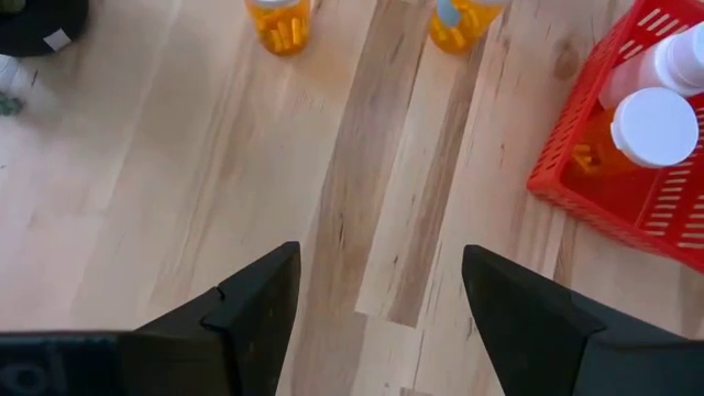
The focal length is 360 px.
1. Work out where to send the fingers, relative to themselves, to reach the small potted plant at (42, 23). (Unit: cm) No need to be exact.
Left: 19 cm / up: 8 cm / forward: 13 cm
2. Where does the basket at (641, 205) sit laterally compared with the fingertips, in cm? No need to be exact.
Right: 20 cm
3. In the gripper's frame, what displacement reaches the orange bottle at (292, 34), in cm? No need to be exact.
Left: 5 cm / up: 8 cm / forward: 18 cm
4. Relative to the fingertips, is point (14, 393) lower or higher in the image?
Lower
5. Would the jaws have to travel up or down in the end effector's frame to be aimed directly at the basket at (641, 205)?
Down
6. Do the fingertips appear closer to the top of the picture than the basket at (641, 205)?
No
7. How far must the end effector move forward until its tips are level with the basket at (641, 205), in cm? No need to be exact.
15 cm
